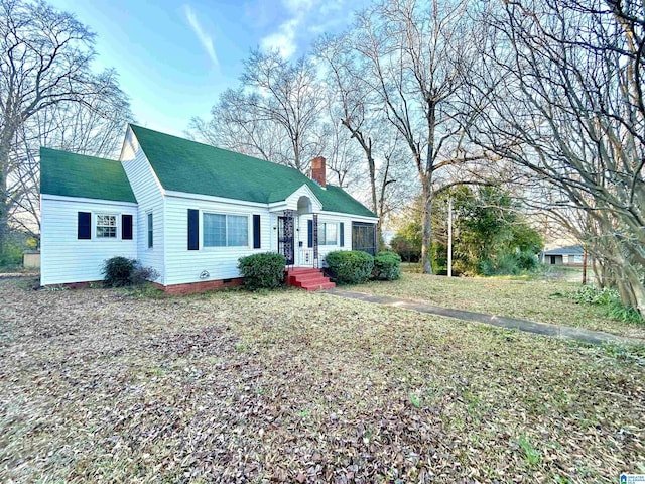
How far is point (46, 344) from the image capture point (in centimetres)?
449

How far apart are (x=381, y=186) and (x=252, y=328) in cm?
1896

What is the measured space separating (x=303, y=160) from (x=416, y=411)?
72.5 ft

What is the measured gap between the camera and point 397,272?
12844mm

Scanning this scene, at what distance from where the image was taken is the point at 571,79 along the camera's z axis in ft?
12.1

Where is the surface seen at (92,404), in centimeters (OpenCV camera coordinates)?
(-244, 172, 288)

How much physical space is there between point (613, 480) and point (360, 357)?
258 centimetres

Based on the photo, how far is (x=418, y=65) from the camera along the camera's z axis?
14008 mm

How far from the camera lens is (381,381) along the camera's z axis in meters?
3.32

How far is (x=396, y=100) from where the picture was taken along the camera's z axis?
1636 cm

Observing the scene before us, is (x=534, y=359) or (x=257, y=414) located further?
(x=534, y=359)

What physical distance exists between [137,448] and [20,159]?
21357 mm

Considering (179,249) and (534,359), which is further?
(179,249)

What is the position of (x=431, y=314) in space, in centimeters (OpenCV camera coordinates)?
(260, 171, 647)

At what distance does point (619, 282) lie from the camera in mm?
6215

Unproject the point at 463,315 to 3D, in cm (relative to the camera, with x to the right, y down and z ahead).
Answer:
(328, 171, 635)

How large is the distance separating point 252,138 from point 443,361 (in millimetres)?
23144

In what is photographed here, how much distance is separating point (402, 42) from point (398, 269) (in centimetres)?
1214

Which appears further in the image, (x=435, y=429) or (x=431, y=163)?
(x=431, y=163)

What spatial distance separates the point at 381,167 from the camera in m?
21.8

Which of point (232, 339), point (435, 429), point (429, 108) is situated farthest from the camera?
point (429, 108)

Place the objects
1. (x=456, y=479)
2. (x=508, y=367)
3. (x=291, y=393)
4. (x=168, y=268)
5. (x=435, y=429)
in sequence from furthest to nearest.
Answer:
(x=168, y=268)
(x=508, y=367)
(x=291, y=393)
(x=435, y=429)
(x=456, y=479)

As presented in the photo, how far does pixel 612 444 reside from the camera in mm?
2291
